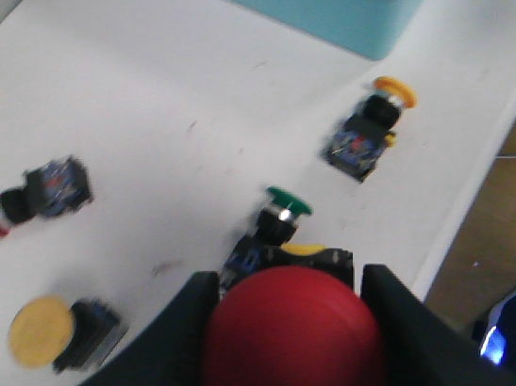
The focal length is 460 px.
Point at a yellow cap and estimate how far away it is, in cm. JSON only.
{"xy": [42, 328], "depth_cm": 26.7}
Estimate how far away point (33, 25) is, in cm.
45.0
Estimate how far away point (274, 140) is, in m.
0.380
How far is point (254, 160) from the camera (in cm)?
37.5
